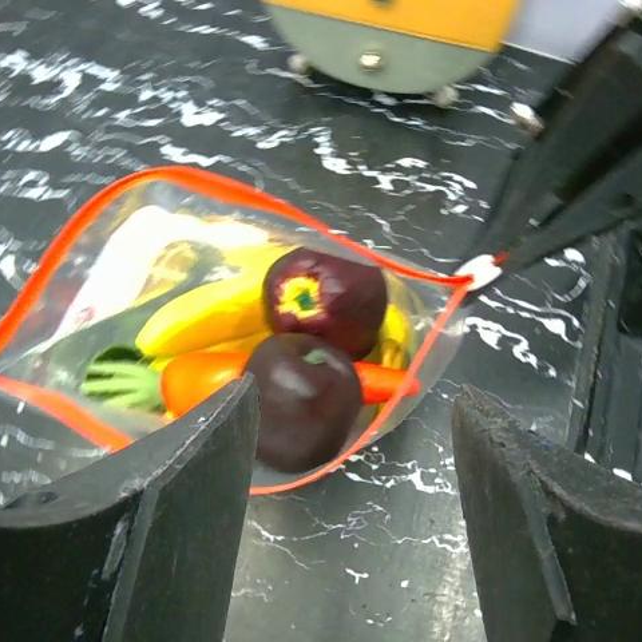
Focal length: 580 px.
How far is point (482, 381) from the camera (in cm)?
48.2
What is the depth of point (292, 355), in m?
0.255
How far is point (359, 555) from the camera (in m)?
0.412
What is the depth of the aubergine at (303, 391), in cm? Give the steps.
True span ≈ 6.0 cm
Opposite edges: (296, 334), (314, 466)
Span in pixels = √((314 - 296)² + (466 - 334)²) = 133 px
Depth = focal length × true span / span in pixels = 580 × 6.0 / 133 = 26.2 cm
